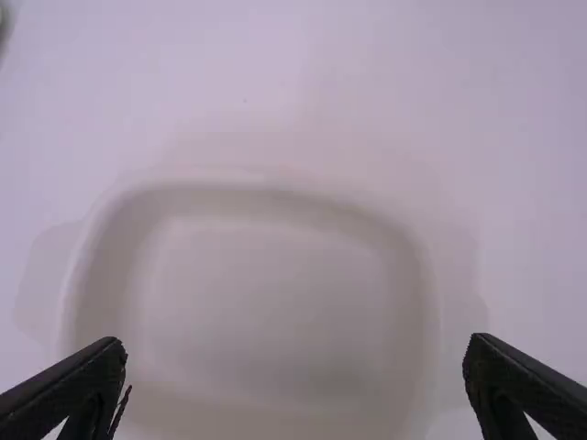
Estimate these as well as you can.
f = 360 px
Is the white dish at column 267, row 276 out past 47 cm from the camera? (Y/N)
N
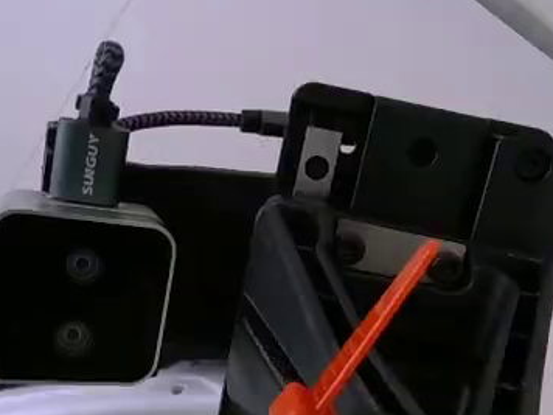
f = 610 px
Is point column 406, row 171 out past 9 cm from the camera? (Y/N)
Y
